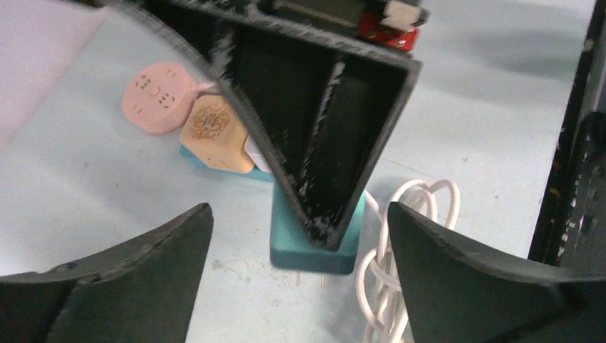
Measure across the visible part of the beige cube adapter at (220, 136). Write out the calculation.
Real size ≈ 7.9 cm
Edge pixels: (192, 110), (253, 166)
Size in the image = √((253 − 192)² + (166 − 110)²) = 83 px
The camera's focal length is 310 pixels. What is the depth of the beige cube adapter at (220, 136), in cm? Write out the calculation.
Distance = focal length × real size / size in the image = 310 × 7.9 / 83 = 29.5 cm
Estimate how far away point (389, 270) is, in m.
0.27
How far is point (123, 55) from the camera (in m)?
0.50
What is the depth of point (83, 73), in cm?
51.2
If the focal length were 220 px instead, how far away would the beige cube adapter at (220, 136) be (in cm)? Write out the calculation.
Distance = focal length × real size / size in the image = 220 × 7.9 / 83 = 20.9 cm
